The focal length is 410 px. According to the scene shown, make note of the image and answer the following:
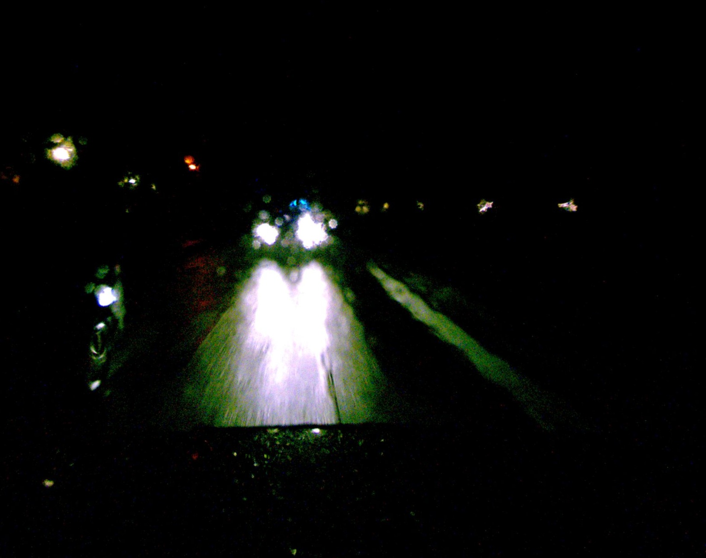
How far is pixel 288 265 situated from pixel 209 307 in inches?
216

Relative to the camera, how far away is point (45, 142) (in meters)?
60.1

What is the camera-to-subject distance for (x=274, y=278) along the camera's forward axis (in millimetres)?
10411

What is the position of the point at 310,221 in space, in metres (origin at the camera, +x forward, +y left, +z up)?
(14.72, 1.52, 2.05)

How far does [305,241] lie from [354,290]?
648 centimetres

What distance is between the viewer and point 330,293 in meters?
8.47

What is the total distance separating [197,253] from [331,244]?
245 inches

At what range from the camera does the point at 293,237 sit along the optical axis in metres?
14.6

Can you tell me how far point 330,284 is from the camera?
945cm

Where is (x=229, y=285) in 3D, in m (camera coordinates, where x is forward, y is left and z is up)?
(9.47, 2.88, -0.18)

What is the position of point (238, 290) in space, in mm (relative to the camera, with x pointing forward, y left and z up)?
(8758, 2450, -280)

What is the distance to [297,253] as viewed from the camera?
13885 millimetres

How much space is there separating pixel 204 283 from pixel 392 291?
4.69m

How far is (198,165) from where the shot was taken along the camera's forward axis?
87.8 ft

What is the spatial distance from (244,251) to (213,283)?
7.47 metres

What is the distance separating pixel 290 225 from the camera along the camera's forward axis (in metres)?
13.8

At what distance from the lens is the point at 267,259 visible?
14311mm

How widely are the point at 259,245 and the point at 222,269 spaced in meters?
8.01
